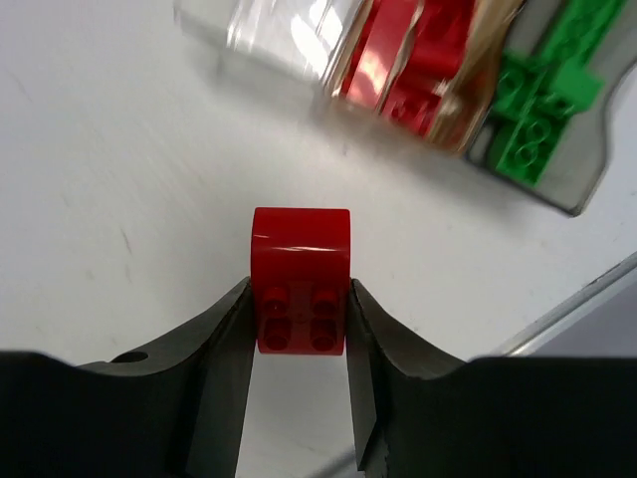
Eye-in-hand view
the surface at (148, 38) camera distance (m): 0.243
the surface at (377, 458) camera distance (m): 0.077
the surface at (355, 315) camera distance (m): 0.108
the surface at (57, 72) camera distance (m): 0.244
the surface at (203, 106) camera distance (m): 0.253
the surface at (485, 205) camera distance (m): 0.276
